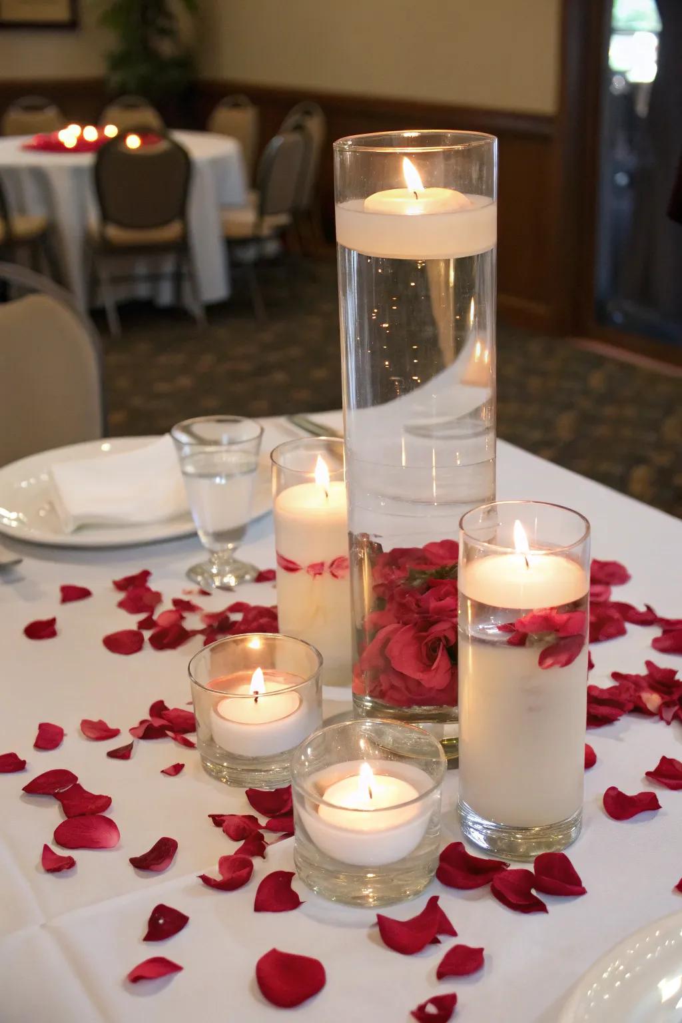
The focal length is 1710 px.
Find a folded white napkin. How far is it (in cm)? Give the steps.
Location: (120, 487)
Edge pixels: (53, 498), (181, 478)
Apparent span = sqrt((181 - 53)**2 + (498 - 478)**2) = 130 px
True span ~ 11.7 cm
Distance from the camera = focal length * true span / apparent span = 1710 * 11.7 / 130 = 153.9 cm
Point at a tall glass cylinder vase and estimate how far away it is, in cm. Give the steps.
Location: (416, 402)
Edge pixels: (406, 719), (421, 131)
Apparent span = sqrt((421 - 406)**2 + (719 - 131)**2) = 588 px
True span ~ 39.9 cm
Distance from the camera = focal length * true span / apparent span = 1710 * 39.9 / 588 = 116.0 cm
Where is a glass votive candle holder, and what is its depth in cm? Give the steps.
Location: (523, 677)
Edge pixels: (519, 857), (525, 501)
Apparent span = sqrt((525 - 519)**2 + (857 - 501)**2) = 356 px
True span ~ 22.5 cm
Distance from the camera = focal length * true span / apparent span = 1710 * 22.5 / 356 = 108.1 cm
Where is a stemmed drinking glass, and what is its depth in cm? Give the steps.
Location: (219, 491)
Edge pixels: (217, 415), (223, 587)
Apparent span = sqrt((223 - 217)**2 + (587 - 415)**2) = 172 px
True span ~ 14.5 cm
Distance from the camera = focal length * true span / apparent span = 1710 * 14.5 / 172 = 144.2 cm
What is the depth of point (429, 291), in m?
1.137
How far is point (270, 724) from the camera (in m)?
1.169
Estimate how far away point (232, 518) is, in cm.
144.1
